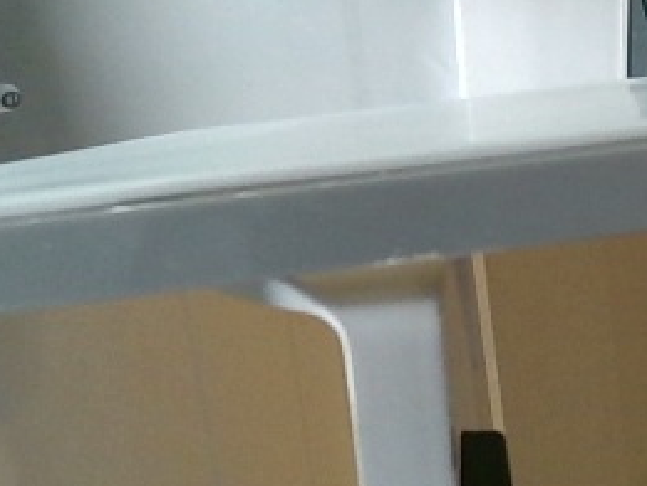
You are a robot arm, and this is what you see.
lens-to-white rib at [405, 472] distance: 0.119 meters.
the point at [26, 219] → the point at [492, 450] length: 0.078 meters.
camera range gap the point at [492, 450] over the point at [26, 219]: 0.036 meters.
the point at [135, 212] range from camera: 0.113 meters.
distance from the white rib at [405, 472] to the point at [271, 212]: 0.036 meters.
distance camera to the point at [531, 150]: 0.107 meters.
viewer distance to the point at [271, 212]: 0.111 meters.
